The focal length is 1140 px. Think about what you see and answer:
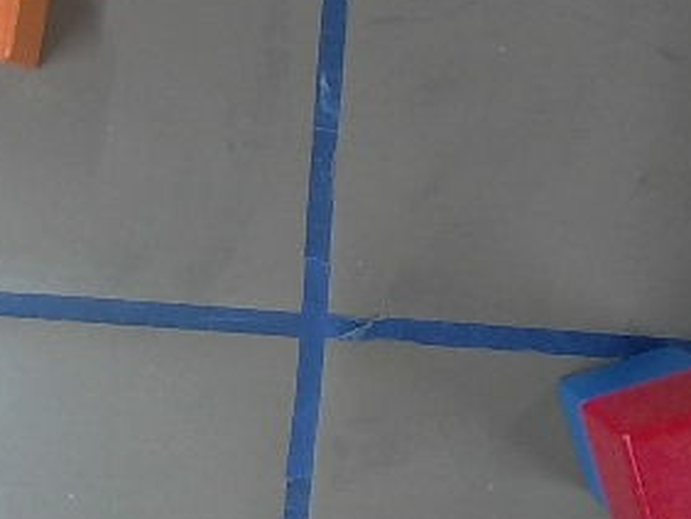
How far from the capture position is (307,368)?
44.7cm

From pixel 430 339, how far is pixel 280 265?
65 millimetres

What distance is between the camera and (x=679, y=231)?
0.453m

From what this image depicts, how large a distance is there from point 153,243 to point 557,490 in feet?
0.615

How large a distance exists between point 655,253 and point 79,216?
8.81 inches

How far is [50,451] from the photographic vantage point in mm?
442

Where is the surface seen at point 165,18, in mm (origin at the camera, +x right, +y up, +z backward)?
(-68, 92, -431)

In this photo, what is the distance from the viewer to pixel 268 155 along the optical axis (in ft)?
1.439

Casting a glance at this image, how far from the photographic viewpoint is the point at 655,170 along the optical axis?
450 mm

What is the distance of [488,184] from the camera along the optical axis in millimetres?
446

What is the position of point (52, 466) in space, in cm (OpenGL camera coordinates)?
(-11.6, -8.2, -44.3)

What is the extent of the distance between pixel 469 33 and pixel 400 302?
0.106 metres

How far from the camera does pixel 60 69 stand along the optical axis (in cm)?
43.0

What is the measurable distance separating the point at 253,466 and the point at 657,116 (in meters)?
0.207

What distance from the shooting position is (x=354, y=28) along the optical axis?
17.19 inches

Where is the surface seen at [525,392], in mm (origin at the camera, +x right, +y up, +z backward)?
(70, -53, -454)

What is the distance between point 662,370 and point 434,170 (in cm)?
11.2

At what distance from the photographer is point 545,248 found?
450mm
